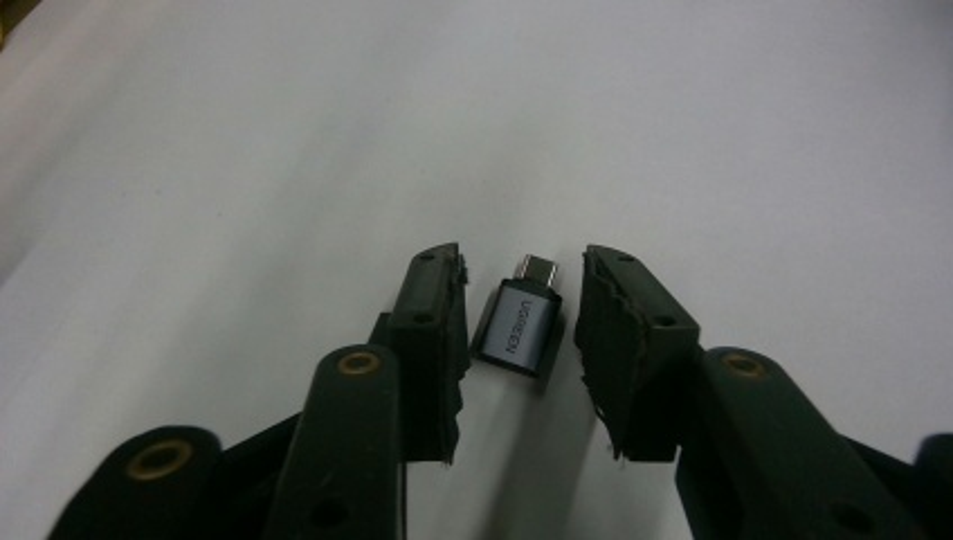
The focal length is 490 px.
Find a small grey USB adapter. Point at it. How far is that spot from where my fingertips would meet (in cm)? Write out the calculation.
Where the fingertips would meet: pixel (518, 303), depth ≈ 11.4 cm
Small grey USB adapter: pixel (513, 334), depth ≈ 10.5 cm
Forward = object depth - fingertip depth = 10.5 - 11.4 = -0.9 cm
Right of the fingertips ≈ -0.2 cm
Down from the fingertips ≈ 0.6 cm
Straight-line distance = sqrt(forward^2 + right^2 + down^2) = sqrt((-0.9)^2 + (-0.2)^2 + 0.6^2) = 1.1 cm
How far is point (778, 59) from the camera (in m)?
0.142
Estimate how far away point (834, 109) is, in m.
0.135
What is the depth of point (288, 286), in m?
0.118
